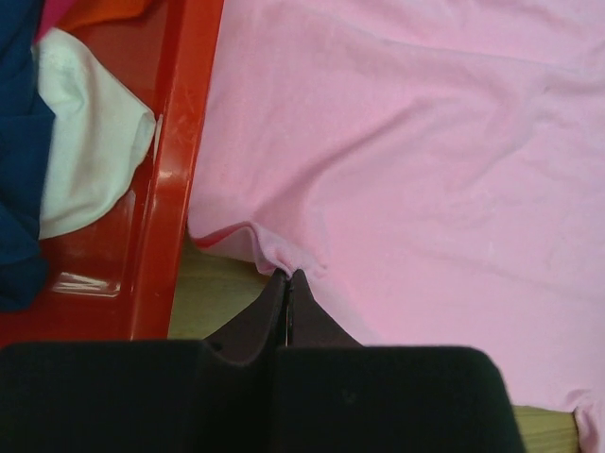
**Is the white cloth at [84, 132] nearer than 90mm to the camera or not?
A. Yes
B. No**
B.

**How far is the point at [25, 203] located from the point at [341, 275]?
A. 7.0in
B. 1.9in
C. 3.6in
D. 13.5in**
A.

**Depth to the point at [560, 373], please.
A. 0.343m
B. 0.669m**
A.

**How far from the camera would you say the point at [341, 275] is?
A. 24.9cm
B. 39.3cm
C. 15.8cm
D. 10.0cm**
A.

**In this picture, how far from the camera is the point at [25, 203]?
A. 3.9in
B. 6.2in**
B.

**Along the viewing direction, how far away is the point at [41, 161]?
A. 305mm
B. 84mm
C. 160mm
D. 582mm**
C.

